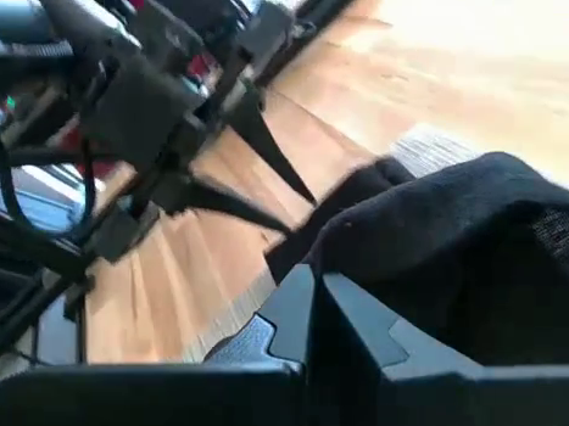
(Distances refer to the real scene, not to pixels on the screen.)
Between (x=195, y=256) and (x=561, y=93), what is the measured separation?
34.2cm

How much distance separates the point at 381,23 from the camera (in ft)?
1.476

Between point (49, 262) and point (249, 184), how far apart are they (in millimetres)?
313

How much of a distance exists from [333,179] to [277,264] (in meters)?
0.097

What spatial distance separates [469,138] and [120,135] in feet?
0.774

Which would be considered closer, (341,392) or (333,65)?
(341,392)

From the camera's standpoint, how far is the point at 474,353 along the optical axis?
13.5 cm

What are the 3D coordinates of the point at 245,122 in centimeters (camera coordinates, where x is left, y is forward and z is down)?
(2.3, 23.4, -5.3)

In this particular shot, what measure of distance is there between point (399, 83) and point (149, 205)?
25.6 centimetres

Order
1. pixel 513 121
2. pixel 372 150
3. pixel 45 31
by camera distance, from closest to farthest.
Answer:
pixel 45 31
pixel 513 121
pixel 372 150

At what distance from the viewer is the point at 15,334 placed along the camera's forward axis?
603 millimetres

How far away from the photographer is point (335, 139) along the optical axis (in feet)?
1.257

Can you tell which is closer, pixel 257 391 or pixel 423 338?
pixel 257 391

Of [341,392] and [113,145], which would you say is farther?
[113,145]

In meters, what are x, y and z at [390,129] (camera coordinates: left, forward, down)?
(-0.091, 0.344, -0.072)

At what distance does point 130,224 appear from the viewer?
236 mm

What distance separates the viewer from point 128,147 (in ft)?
0.716

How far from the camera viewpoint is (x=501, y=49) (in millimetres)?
317

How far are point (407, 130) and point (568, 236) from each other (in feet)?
0.699

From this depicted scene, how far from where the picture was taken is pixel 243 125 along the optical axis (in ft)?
0.769

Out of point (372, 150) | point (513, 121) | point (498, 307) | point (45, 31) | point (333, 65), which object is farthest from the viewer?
point (333, 65)

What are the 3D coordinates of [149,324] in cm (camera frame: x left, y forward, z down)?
(13.8, 39.9, 11.3)

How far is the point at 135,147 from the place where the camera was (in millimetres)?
219
